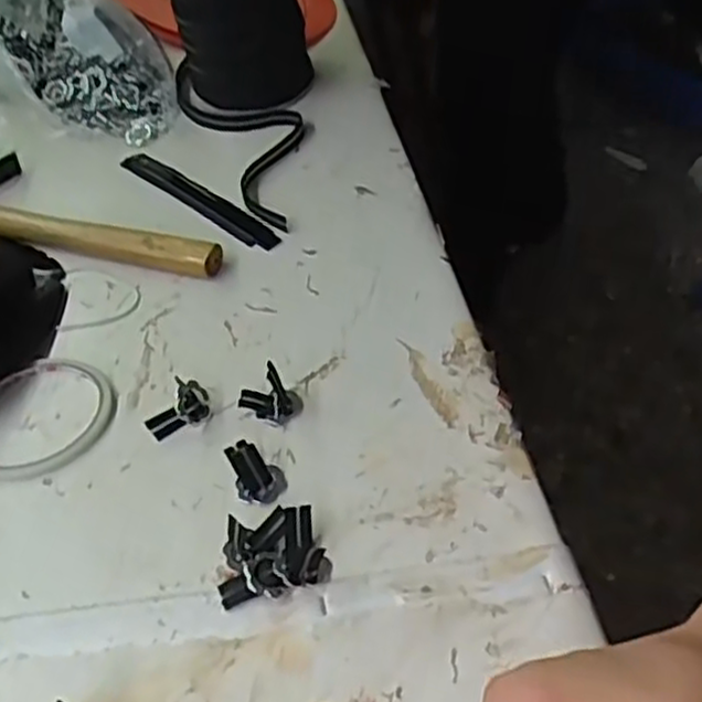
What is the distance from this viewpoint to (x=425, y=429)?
44.3 cm

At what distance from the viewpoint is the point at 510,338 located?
58.46 inches

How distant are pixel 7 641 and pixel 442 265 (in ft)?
1.07

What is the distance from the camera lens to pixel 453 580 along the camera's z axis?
376 millimetres

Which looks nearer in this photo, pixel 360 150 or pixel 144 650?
pixel 144 650

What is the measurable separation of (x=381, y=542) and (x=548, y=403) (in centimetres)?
103.5

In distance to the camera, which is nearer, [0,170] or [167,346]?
[167,346]

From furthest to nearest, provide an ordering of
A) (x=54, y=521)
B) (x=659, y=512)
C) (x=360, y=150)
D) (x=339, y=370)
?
(x=659, y=512)
(x=360, y=150)
(x=339, y=370)
(x=54, y=521)

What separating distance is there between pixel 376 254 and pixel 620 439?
918mm

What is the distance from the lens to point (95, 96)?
71.8 centimetres

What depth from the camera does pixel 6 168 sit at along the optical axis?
0.65m

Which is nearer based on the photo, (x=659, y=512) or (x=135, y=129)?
(x=135, y=129)

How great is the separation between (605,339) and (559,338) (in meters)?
0.09

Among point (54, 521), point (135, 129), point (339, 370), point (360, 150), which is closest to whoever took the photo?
point (54, 521)

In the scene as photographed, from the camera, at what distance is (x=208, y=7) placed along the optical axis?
63.7cm

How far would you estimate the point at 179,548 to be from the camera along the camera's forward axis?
0.41 meters

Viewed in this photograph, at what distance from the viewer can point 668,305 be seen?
1506mm

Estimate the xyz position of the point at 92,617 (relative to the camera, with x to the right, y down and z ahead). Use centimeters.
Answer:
(-12.1, 12.4, 38.3)

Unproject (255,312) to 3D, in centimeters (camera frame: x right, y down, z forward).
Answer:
(-6.0, -2.4, 51.9)

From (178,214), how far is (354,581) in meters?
0.34

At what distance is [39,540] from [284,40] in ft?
1.41

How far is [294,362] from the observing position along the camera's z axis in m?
0.48

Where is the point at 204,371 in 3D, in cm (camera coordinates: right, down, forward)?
(-8.6, 1.2, 48.7)
